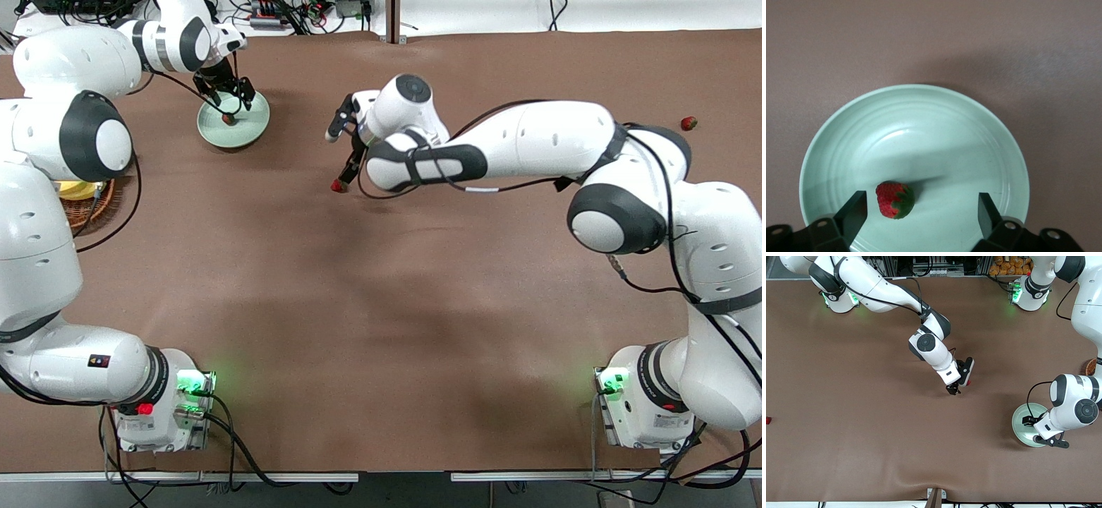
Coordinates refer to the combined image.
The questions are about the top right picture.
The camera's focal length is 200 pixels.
Are the gripper fingertips closer than 3.5 cm to the green cap at (905, 203)?
(A) Yes (B) No
=> A
